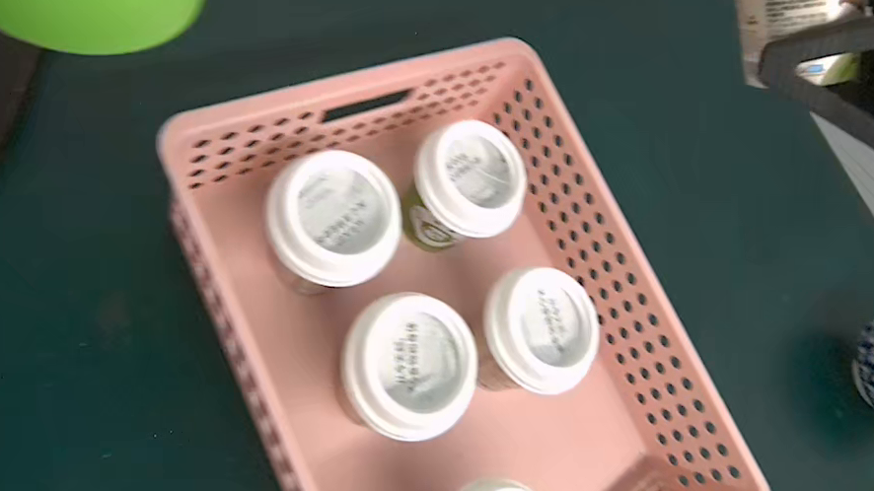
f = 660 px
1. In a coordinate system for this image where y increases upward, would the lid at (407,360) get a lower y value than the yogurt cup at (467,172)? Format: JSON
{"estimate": "yes"}
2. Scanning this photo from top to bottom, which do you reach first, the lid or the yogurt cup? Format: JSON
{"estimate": "the yogurt cup"}
